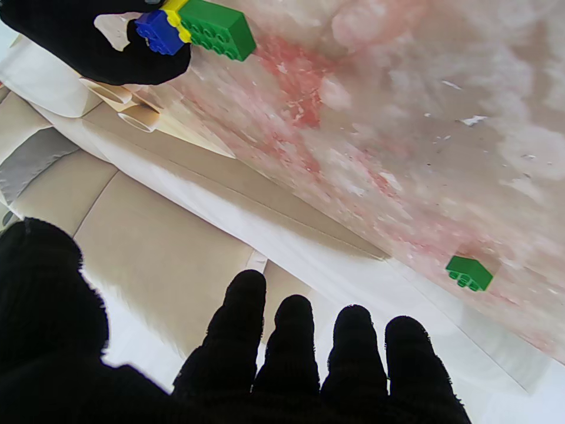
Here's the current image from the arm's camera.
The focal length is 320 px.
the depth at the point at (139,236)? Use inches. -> 24.2 inches
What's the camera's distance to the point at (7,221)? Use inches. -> 26.7 inches
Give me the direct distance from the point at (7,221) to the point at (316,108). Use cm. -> 75.4 centimetres
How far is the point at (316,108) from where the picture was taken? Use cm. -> 29.3 centimetres
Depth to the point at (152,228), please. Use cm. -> 61.9 centimetres
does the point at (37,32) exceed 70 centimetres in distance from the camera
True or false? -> false
